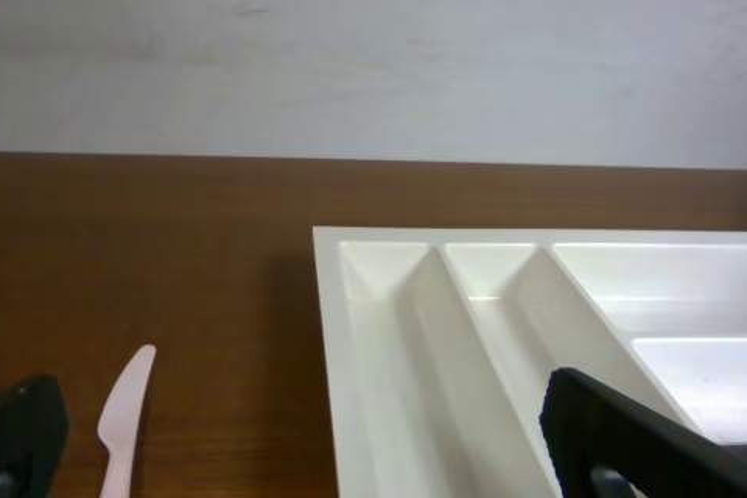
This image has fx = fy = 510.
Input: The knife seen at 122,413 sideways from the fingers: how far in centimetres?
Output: 10.5 cm left
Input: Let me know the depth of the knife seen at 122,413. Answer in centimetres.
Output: around 28.3 cm
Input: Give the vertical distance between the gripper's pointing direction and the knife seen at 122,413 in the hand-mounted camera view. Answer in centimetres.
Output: 15.0 cm down
